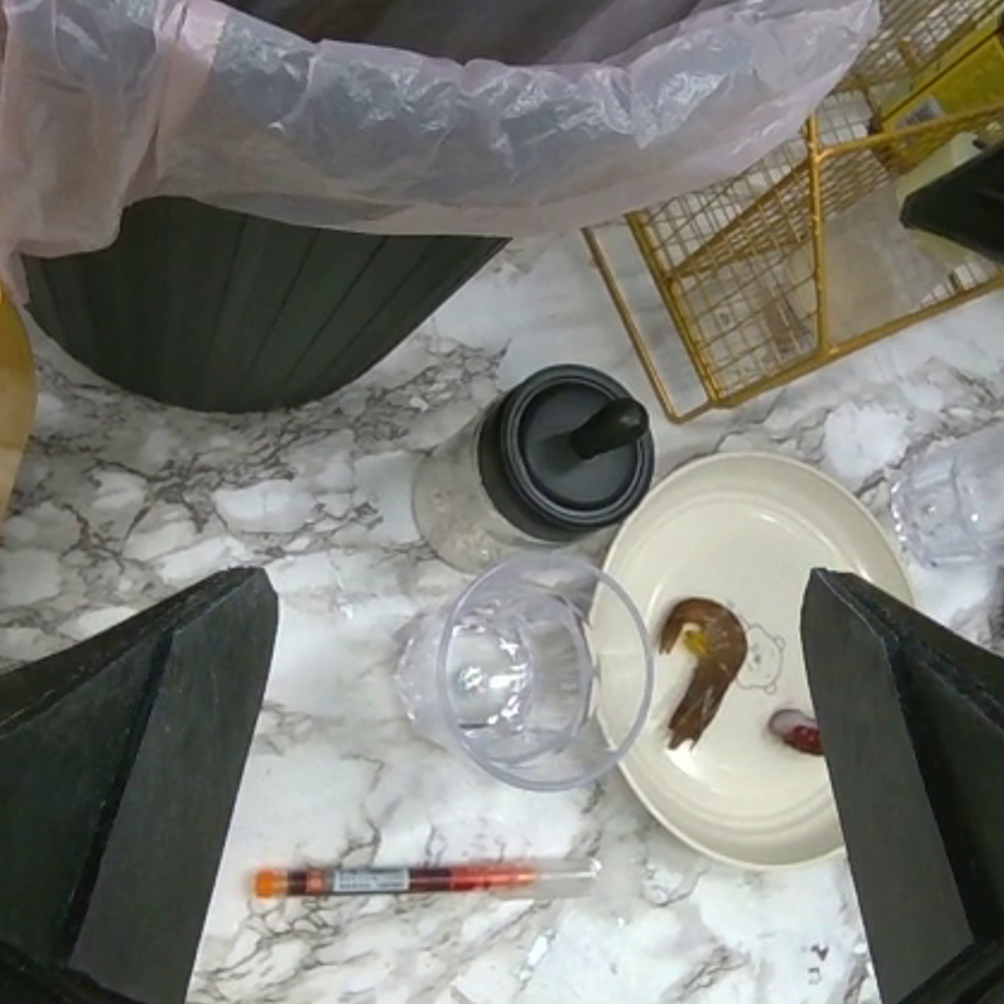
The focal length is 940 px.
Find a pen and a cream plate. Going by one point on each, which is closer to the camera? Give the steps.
Pen: pixel (509, 880), depth ≈ 39.5 cm
Cream plate: pixel (739, 528), depth ≈ 48.5 cm
Compare the depths: 39.5 < 48.5
Closer: pen
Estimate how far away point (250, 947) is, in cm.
35.4
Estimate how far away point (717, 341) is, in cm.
51.1
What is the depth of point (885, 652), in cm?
11.0
